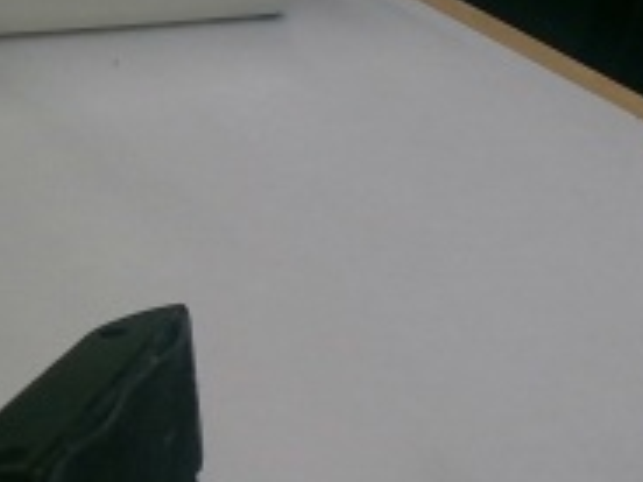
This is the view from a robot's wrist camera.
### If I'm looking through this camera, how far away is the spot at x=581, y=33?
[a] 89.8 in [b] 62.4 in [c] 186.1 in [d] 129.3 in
b

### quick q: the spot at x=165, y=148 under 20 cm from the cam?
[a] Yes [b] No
b

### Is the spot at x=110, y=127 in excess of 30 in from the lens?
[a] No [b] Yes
a

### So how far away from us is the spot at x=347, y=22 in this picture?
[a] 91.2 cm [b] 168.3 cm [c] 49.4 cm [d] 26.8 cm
c

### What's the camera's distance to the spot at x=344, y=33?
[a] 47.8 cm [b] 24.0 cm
a

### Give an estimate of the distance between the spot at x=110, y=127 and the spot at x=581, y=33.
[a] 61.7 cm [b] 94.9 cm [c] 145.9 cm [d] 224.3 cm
c

